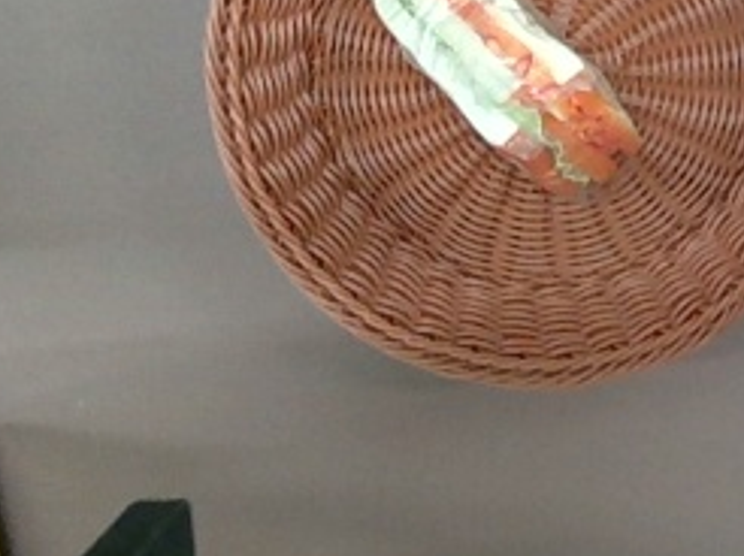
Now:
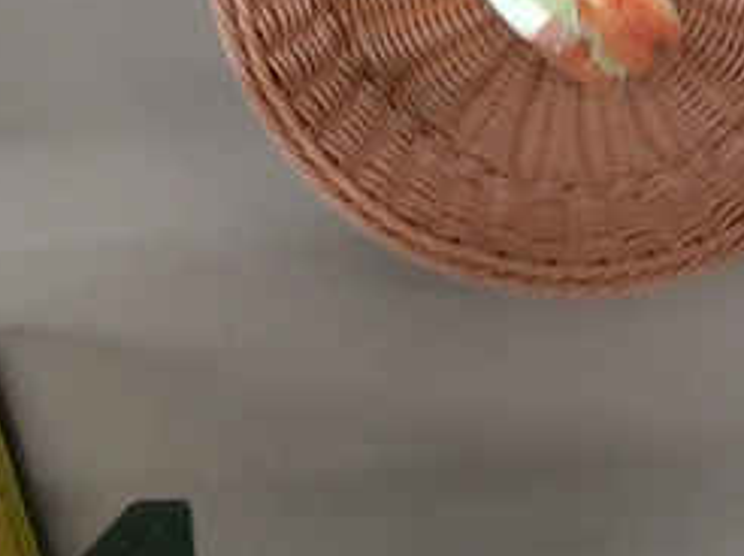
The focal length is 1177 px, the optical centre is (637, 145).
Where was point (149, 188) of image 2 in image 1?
[144, 292]
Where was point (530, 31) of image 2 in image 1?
[500, 142]
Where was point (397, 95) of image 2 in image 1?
[378, 202]
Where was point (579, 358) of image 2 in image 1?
[547, 450]
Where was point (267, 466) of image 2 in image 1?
out of view
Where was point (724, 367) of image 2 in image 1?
[684, 457]
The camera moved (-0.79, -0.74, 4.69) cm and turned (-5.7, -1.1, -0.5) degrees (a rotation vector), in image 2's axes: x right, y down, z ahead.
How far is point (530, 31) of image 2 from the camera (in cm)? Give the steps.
In image 1: (500, 142)
Lens distortion: small
Without the rotation = (500, 142) rotated by (5.7, 1.1, 0.5) degrees = (523, 24)
Shift in x = 523 - 530 = -7 px, too small to triangulate
Depth ≈ 41.9 cm
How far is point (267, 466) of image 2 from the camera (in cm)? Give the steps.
In image 1: out of view, so can't triangulate
Depth ≈ 59.8 cm
